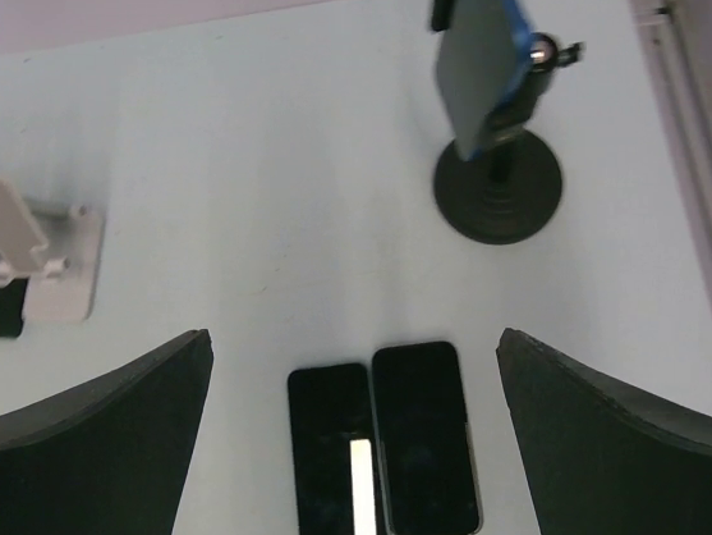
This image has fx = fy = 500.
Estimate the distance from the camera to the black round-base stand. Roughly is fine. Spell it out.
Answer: Seventeen inches
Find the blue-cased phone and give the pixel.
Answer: [479, 50]
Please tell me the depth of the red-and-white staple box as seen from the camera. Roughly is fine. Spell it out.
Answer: Not in frame
